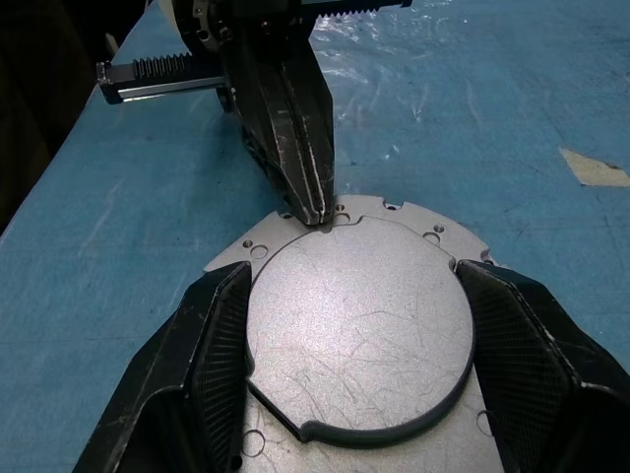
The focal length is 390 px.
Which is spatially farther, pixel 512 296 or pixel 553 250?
pixel 553 250

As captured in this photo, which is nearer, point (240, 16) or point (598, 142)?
point (240, 16)

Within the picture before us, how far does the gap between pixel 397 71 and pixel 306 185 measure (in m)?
0.180

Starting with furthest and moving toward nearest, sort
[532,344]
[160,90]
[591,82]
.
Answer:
[591,82]
[160,90]
[532,344]

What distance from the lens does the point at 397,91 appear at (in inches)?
9.22

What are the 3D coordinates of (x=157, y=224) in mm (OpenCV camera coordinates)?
(-71, -7, 177)

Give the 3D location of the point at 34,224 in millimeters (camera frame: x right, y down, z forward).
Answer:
(-131, -7, 180)

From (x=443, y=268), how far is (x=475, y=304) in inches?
0.46

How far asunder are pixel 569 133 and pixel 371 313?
0.603ft

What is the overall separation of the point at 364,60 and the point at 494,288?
0.221m

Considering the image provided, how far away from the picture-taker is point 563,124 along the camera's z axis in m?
0.208

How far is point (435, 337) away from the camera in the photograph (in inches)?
3.32

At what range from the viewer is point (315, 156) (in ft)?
0.363

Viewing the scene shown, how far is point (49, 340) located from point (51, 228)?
0.061 m

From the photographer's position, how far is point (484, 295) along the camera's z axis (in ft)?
0.281

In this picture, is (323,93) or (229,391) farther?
(323,93)

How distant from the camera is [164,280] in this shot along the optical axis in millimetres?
154

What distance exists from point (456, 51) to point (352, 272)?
9.37 inches

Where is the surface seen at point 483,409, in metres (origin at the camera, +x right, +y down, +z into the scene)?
(0.035, 0.034, 0.077)

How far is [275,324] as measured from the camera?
87 millimetres

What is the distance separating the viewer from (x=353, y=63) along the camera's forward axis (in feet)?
0.846

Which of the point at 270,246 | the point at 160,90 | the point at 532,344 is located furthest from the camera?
the point at 160,90

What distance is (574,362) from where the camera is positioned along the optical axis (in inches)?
2.39
